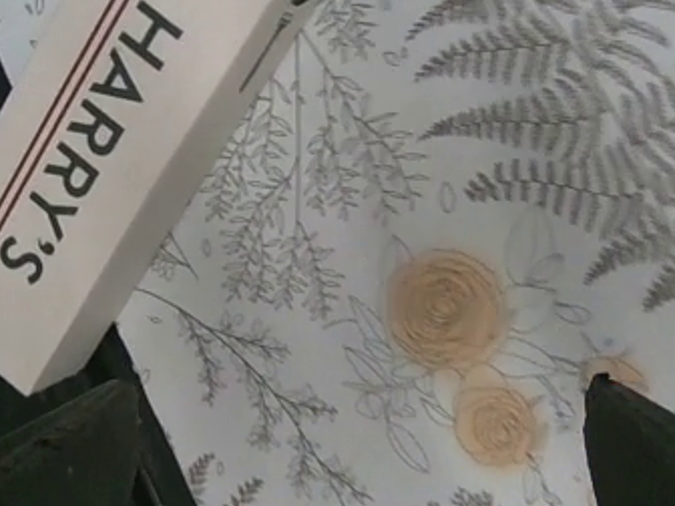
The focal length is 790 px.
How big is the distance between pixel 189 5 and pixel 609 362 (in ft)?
0.534

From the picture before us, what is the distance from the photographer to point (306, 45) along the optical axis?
255mm

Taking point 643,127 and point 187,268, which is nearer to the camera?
point 643,127

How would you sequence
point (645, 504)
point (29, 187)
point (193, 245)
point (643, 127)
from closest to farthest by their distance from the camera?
point (645, 504) → point (643, 127) → point (29, 187) → point (193, 245)

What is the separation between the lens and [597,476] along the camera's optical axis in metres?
0.138

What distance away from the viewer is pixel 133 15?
0.232m

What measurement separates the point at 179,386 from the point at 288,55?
0.398 feet

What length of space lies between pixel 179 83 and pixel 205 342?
93mm

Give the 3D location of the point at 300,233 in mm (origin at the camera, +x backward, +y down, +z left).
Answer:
(-263, -6, 12)

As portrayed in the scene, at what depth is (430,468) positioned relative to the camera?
0.853 ft

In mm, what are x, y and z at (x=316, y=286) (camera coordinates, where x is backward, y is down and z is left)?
(-264, 11, 7)

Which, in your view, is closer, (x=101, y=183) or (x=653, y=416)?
(x=653, y=416)

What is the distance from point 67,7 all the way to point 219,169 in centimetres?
6.7

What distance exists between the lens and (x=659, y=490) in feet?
0.350

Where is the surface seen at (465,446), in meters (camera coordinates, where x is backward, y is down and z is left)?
(-0.255, 0.064, -0.042)

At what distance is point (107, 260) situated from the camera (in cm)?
24.7

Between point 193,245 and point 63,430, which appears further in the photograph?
point 193,245

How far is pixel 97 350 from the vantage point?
0.291m

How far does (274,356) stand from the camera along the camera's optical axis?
10.68 inches

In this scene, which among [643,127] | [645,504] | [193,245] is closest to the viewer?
[645,504]

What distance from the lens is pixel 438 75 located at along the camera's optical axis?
0.244 metres

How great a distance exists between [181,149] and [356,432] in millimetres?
109

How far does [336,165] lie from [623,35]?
94mm
